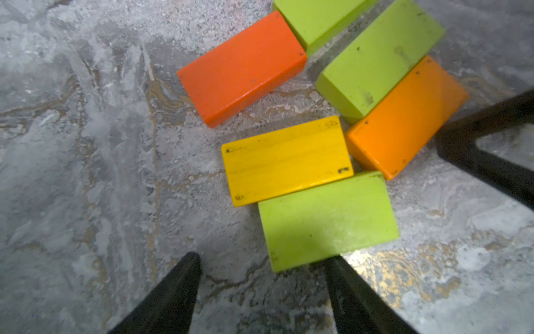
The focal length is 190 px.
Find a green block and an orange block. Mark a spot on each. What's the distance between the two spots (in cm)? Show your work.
Green block: at (321, 221), depth ≈ 8.2 cm
Orange block: at (260, 58), depth ≈ 9.1 cm
Difference in the image plane ≈ 7.6 cm
Depth difference = 9.1 - 8.2 = 0.9 cm
Total distance = √(difference in the image plane² + depth difference²) = √(7.6² + 0.9²) = 7.7 cm
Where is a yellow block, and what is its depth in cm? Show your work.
Position in the image: (279, 162)
Edges: (226, 176), (345, 145)
Size in pixels = √((345 - 226)² + (176 - 145)²) = 123 px
True size ≈ 5.6 cm
Distance from the camera = focal length × true size / size in pixels = 190 × 5.6 / 123 = 8.7 cm
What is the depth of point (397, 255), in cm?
9.5
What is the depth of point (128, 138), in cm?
10.1
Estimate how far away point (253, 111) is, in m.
0.102
